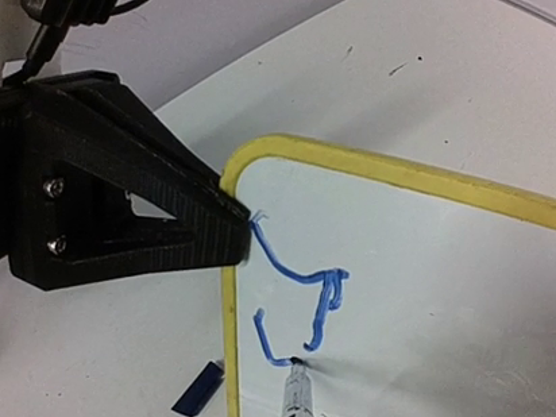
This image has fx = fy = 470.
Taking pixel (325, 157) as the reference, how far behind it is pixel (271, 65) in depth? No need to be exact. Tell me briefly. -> Measured from the camera, pixel (271, 65) sits behind pixel (325, 157) by 370 millimeters.
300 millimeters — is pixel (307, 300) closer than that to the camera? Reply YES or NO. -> YES
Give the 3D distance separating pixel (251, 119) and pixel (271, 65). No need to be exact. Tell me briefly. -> As the crow flies, pixel (251, 119) to pixel (271, 65) is 85 millimeters.
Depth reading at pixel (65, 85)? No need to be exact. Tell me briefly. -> The camera sees pixel (65, 85) at a depth of 152 millimeters.
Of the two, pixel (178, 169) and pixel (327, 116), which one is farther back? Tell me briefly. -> Comparing how far pixel (178, 169) and pixel (327, 116) are from the camera, the farther is pixel (327, 116).
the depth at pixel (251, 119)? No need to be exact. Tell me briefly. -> The range from the camera to pixel (251, 119) is 444 millimeters.
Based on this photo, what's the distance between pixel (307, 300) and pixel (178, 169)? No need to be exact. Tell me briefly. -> The distance of pixel (307, 300) from pixel (178, 169) is about 56 millimeters.
